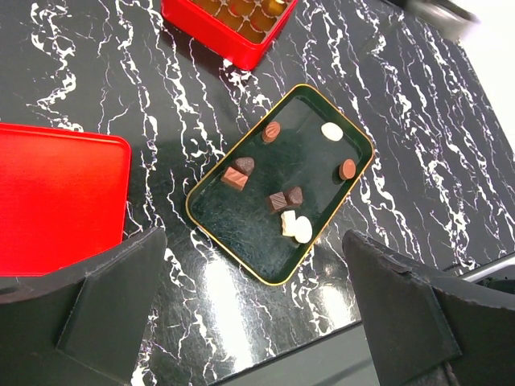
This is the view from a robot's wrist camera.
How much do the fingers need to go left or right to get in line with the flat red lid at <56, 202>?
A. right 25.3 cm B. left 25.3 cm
B
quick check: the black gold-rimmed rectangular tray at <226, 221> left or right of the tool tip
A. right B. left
B
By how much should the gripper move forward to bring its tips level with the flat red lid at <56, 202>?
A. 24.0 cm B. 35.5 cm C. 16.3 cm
C
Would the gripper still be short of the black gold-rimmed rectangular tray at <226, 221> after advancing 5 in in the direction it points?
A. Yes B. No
A
